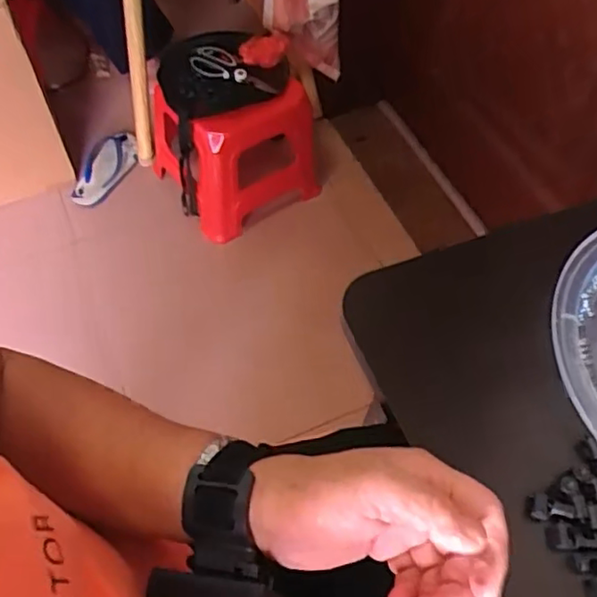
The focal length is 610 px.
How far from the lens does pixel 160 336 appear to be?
4.528 ft

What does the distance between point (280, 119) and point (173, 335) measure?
0.533 m

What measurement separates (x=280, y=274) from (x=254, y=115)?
36.4 cm

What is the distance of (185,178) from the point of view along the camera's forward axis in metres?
1.364

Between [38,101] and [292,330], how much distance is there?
28.29 inches

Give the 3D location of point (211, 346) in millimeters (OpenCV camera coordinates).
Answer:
(-198, 110, 1393)

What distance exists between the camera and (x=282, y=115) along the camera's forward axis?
1.230 meters

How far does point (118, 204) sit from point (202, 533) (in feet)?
3.923

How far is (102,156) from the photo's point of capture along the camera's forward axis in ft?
5.024

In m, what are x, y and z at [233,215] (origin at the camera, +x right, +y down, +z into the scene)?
(-0.142, -0.181, 1.330)

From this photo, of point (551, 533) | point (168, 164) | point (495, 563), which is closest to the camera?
point (495, 563)

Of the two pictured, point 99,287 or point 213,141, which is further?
point 99,287

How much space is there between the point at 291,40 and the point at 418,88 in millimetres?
319

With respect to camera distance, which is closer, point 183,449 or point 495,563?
point 495,563

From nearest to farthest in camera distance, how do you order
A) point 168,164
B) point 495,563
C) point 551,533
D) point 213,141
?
point 495,563 → point 551,533 → point 213,141 → point 168,164

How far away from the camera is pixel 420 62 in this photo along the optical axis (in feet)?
4.471

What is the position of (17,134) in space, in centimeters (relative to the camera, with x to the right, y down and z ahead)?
(-59.9, -35.0, 130.7)

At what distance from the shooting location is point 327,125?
5.317 ft

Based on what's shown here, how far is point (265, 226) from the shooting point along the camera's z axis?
4.559 feet

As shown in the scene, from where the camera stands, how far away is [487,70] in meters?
1.354

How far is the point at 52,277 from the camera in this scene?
1.333 m

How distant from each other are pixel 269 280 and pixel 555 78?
0.733m

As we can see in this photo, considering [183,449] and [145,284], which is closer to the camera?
[183,449]
